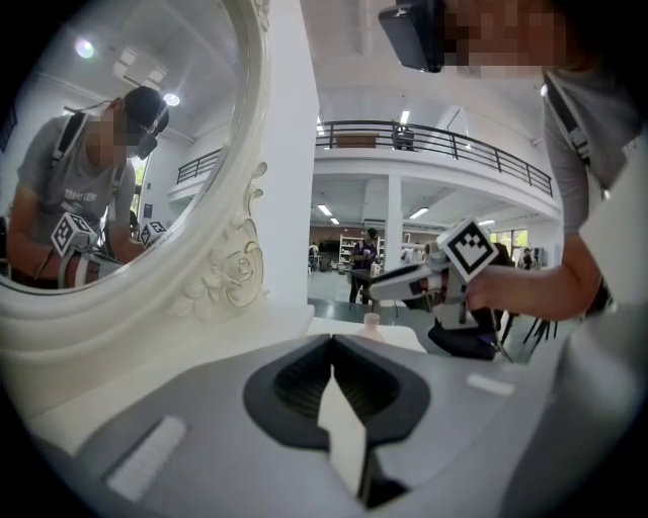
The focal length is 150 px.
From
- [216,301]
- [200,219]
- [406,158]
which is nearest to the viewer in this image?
[200,219]

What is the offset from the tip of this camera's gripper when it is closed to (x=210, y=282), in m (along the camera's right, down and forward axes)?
(-0.198, -0.014, 0.099)

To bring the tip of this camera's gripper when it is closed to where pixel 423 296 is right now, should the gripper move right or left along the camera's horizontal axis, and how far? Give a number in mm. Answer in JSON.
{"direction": "right", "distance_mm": 145}

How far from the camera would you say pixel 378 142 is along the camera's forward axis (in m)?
2.542

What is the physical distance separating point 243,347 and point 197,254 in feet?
0.512

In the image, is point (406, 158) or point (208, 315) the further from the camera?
point (406, 158)

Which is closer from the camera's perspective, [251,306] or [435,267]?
[435,267]

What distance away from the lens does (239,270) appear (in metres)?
0.258

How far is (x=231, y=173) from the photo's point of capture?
21.2 cm

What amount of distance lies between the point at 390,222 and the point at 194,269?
2622mm

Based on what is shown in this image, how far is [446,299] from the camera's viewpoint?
0.588 feet

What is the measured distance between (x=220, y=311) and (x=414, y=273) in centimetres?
33.0

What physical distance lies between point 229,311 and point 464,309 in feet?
1.296

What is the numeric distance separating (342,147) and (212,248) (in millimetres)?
3257

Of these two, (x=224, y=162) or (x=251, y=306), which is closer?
(x=224, y=162)

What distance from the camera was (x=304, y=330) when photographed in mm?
277

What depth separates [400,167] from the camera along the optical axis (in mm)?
2270

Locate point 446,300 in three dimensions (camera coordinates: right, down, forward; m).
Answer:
(0.168, 0.060, 0.180)

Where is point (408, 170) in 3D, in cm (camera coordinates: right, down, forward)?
(142.1, -155.2, 225.9)

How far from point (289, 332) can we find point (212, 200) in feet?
0.843

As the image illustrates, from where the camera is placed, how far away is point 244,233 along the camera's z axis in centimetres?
28.0

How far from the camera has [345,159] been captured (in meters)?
2.352

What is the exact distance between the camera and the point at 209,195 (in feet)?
0.651

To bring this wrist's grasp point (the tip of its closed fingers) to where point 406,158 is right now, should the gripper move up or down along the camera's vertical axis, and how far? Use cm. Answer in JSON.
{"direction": "up", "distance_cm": 179.9}

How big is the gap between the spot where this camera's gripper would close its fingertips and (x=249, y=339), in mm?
195

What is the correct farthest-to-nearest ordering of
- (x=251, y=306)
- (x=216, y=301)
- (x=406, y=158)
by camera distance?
(x=406, y=158) > (x=251, y=306) > (x=216, y=301)

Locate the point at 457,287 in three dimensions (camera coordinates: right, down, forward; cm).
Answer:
(17.3, 3.9, 16.4)
